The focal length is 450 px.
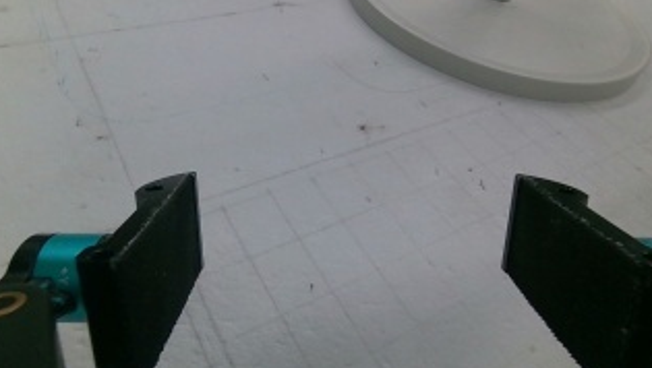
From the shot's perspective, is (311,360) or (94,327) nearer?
(94,327)

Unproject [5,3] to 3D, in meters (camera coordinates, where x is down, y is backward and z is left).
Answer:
(-0.099, -0.237, 0.175)

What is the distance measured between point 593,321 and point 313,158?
0.441 ft

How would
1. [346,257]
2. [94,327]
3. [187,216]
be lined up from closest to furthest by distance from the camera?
[94,327] → [187,216] → [346,257]

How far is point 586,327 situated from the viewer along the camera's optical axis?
79mm

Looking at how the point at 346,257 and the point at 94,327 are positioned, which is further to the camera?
the point at 346,257

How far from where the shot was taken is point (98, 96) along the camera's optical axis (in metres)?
0.200

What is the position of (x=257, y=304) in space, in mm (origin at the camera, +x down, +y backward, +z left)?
(40, -147, 23)

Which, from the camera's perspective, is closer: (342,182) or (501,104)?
(342,182)

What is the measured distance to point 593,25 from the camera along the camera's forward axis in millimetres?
314

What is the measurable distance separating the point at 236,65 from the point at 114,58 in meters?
0.060

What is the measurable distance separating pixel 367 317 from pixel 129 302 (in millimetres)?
96

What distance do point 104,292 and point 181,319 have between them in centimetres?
7.7

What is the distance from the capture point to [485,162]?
0.214 meters

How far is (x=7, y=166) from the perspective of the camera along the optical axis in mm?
166

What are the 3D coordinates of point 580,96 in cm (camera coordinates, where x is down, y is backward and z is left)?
(-5.0, -26.1, -14.6)

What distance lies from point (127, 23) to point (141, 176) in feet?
0.382

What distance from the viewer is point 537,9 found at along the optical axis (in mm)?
316

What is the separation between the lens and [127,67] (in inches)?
8.58

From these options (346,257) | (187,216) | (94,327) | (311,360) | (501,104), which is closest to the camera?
(94,327)

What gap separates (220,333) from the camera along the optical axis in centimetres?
13.8

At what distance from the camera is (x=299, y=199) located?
0.589 feet

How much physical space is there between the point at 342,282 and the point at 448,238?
0.049 meters
